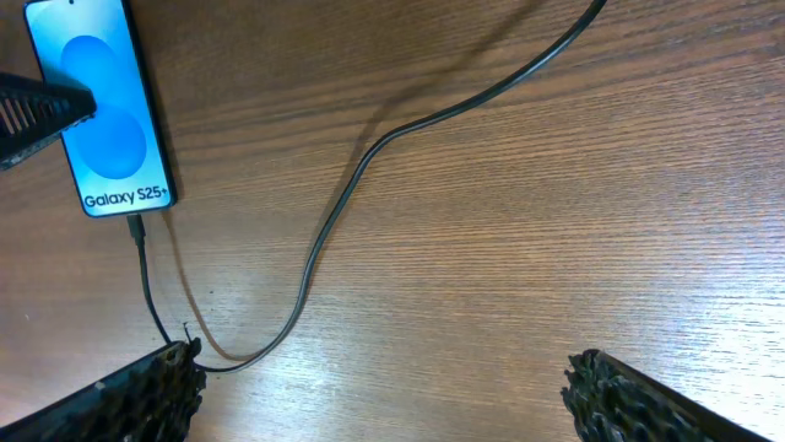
The approach-axis offset between the TCP and the phone is 24.1 centimeters.
The vertical component of the phone's offset from the gripper axis, in the wrist image, is 7.7 centimeters up.
